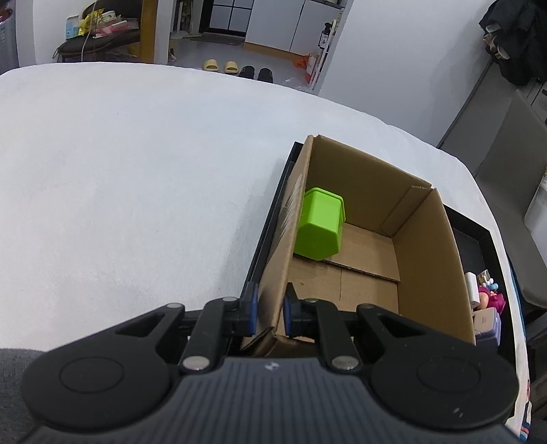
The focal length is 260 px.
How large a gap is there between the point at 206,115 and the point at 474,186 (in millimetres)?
632

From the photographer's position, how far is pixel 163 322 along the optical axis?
0.079 meters

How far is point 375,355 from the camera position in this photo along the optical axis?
70 mm

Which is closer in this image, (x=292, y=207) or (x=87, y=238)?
(x=292, y=207)

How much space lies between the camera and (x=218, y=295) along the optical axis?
0.211 meters

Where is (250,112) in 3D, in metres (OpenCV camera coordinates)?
(-0.035, -0.209, 0.421)

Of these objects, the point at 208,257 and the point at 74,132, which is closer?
the point at 208,257

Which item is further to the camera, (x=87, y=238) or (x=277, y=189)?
(x=277, y=189)

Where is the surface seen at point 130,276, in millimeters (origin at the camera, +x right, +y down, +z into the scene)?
(-124, 41, 200)

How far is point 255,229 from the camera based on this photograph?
10.39 inches

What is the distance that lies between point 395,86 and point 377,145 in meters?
1.071

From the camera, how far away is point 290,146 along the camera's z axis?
1.243 feet

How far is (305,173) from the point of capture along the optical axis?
7.12 inches

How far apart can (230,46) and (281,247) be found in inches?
103.61

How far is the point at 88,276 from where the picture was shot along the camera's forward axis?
0.187m

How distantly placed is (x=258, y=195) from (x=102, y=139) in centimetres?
25.4

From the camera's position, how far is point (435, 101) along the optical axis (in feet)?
3.775

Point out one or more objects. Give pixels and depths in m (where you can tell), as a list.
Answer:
- open brown cardboard box (427, 246): 0.219 m
- lilac box (487, 323)
- white cloth (136, 178): 0.270 m
